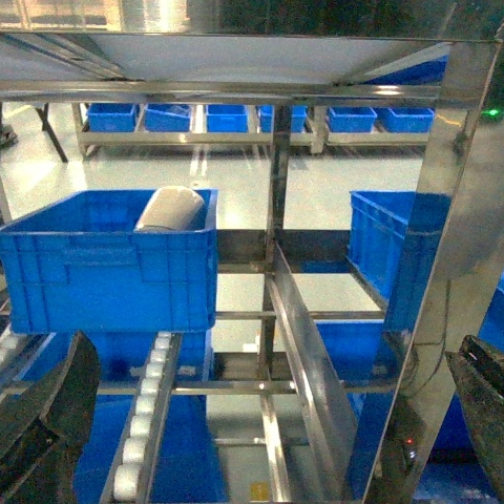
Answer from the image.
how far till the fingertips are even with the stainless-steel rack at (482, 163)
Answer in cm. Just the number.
10.5
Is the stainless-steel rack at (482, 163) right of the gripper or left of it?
right
